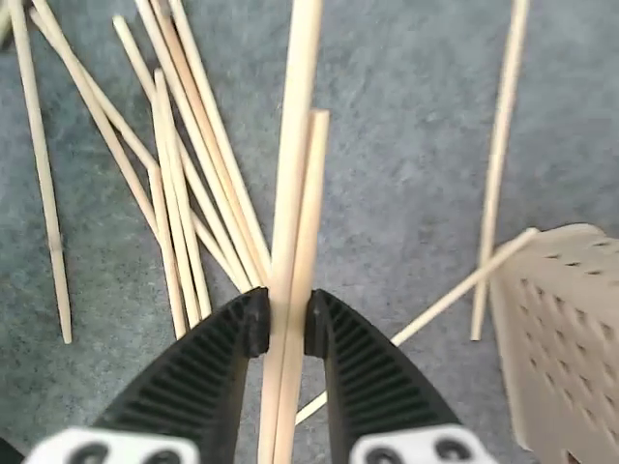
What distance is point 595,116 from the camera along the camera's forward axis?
0.25 metres

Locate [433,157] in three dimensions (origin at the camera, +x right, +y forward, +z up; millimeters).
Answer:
(64, 244, 42)

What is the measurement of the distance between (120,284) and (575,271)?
0.24m

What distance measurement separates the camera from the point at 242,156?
23.6 cm

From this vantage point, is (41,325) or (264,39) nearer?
(264,39)

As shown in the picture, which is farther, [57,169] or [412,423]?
[57,169]

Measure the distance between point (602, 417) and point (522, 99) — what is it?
162mm

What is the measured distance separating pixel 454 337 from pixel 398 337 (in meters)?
0.04

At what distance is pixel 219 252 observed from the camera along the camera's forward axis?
24.3cm

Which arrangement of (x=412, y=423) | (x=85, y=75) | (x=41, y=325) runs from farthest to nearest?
1. (x=41, y=325)
2. (x=85, y=75)
3. (x=412, y=423)

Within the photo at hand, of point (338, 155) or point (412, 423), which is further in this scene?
point (338, 155)

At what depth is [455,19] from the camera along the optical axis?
0.749ft

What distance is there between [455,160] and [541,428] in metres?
0.16

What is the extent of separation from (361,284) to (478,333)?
0.260ft

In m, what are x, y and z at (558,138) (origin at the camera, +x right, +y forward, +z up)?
(0.135, 0.248, 0.053)

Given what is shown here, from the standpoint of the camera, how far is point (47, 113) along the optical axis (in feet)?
0.73

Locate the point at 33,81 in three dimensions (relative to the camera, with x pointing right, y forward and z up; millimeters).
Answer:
(-143, 217, 75)

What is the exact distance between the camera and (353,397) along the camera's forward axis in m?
0.09

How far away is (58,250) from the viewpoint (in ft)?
0.78

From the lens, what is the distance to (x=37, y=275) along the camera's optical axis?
0.24m

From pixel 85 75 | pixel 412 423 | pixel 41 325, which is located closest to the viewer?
pixel 412 423

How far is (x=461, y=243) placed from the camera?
0.26 meters

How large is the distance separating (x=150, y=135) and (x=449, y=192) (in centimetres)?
16.7
